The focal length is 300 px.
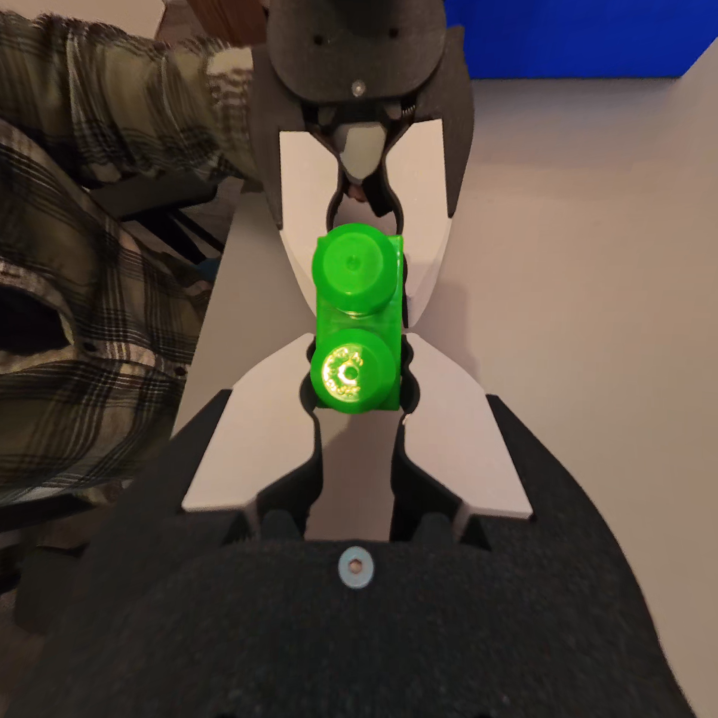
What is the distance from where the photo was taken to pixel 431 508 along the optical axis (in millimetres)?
68

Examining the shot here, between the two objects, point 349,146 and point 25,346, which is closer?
point 349,146

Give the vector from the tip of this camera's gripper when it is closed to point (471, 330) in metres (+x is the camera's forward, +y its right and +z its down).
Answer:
(0.121, 0.099, -0.016)

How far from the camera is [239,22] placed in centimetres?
52.5

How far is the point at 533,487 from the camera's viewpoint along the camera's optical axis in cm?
6.6

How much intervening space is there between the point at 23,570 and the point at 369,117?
647mm

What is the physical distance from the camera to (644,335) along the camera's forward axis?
23.3 cm

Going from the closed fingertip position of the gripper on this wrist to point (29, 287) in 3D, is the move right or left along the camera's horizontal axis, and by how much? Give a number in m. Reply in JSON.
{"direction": "left", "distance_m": 0.286}

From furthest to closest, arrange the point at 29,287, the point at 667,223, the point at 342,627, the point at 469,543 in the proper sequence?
the point at 29,287
the point at 667,223
the point at 469,543
the point at 342,627

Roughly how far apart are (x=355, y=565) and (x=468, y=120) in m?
0.167

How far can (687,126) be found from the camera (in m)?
0.247

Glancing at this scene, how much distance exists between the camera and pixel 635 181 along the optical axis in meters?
0.251

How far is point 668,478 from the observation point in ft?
0.707

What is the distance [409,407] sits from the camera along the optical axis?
0.328 ft

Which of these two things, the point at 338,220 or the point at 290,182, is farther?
the point at 338,220

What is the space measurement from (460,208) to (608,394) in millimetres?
202

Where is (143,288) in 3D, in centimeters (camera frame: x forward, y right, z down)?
(37.6, -26.9, -8.8)

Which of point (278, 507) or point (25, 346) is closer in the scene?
point (278, 507)

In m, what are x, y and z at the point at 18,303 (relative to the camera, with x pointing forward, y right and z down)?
(0.262, -0.297, -0.048)

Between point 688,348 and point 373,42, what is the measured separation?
0.288 m

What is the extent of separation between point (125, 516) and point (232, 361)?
0.272 m

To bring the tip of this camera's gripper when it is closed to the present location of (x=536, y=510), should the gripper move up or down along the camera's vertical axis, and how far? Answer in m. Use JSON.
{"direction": "down", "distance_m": 0.040}

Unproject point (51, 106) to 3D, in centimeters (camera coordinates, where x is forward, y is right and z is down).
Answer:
(28.0, -28.6, -23.4)

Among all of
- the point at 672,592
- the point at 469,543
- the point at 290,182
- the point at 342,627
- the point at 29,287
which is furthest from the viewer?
the point at 29,287

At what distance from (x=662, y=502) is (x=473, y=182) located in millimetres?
297

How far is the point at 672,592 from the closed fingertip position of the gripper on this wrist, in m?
0.279

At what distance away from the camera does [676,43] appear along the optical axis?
0.755 feet
